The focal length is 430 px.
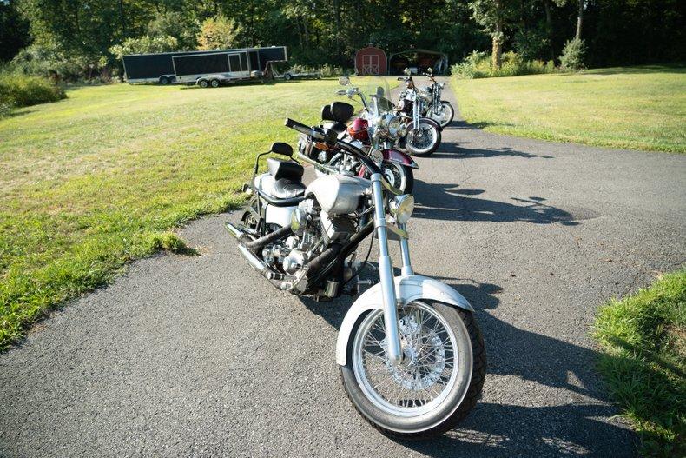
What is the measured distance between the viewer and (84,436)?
254 cm

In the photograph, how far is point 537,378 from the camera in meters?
2.91

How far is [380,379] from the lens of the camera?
2879 mm

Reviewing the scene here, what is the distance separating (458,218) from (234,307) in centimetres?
337

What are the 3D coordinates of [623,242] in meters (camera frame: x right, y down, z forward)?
(3.32, 0.15, 5.04)

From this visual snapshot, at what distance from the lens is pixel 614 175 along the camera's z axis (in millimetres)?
7668

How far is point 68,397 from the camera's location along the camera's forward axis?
2.84 m

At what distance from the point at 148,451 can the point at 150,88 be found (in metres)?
36.6

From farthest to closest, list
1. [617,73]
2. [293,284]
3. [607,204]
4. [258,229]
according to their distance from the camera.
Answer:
[617,73] → [607,204] → [258,229] → [293,284]

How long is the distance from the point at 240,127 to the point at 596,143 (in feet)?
32.2

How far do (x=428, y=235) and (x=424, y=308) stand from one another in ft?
9.75

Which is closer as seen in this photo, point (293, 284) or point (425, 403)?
point (425, 403)

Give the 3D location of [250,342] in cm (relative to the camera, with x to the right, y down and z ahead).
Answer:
(-73, 90, 337)

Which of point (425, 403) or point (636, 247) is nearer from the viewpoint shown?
point (425, 403)

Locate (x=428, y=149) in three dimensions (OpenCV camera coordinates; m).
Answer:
(1.84, -1.71, 9.17)

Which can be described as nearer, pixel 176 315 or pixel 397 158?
pixel 176 315

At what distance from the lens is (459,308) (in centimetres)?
236

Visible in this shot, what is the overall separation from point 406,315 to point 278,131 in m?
10.6

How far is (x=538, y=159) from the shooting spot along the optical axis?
896cm

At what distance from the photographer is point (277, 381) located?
2.96 m

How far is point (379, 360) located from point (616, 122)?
13409 millimetres

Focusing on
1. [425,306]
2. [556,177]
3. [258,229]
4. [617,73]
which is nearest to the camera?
[425,306]

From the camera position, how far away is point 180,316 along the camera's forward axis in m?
3.73
